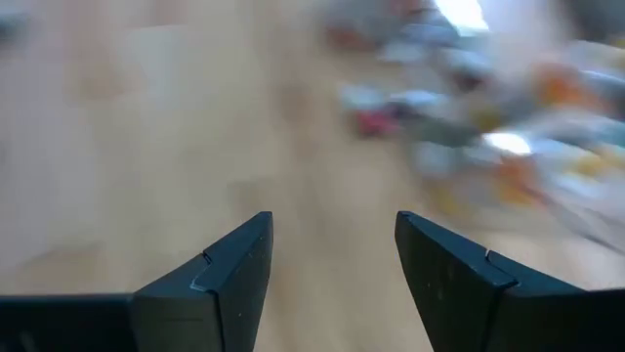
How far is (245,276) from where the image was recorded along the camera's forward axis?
0.073 meters

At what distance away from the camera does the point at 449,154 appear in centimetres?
27.5

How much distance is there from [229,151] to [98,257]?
104 millimetres

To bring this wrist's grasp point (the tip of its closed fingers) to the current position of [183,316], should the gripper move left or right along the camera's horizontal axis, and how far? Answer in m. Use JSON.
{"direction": "left", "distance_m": 0.029}

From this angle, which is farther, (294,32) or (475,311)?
(294,32)

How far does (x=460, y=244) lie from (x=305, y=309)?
16.0 cm

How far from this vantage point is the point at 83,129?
20.5 centimetres

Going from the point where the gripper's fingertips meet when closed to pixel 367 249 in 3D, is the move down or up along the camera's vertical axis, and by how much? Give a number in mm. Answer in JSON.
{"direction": "down", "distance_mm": 36}

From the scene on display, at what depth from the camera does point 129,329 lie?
0.034 metres

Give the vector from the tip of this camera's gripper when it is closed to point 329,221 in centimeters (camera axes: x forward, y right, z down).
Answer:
(12.5, 0.3, 1.5)

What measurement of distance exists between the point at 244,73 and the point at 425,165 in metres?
0.164

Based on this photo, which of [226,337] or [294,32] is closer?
[226,337]

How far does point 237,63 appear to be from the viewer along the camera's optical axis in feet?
0.799

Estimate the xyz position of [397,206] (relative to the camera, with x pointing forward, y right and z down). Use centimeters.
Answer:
(25.1, 6.9, 2.4)

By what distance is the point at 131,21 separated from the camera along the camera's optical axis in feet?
0.752

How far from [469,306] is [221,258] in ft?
0.182

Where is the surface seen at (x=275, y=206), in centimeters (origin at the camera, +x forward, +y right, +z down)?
(22.6, -2.5, 2.2)

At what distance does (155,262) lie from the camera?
198 millimetres

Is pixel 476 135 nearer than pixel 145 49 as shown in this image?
No

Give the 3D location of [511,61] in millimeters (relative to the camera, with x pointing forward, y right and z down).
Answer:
(321, 204, -116)

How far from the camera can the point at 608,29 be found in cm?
35.5

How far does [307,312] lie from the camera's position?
215 millimetres

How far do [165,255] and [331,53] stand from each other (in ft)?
0.656

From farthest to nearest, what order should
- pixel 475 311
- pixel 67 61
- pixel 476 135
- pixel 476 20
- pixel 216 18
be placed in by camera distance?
pixel 476 20, pixel 476 135, pixel 216 18, pixel 67 61, pixel 475 311

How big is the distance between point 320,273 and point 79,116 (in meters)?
0.191

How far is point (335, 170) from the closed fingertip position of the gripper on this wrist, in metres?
0.137

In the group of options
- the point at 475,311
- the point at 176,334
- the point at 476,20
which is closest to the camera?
the point at 176,334
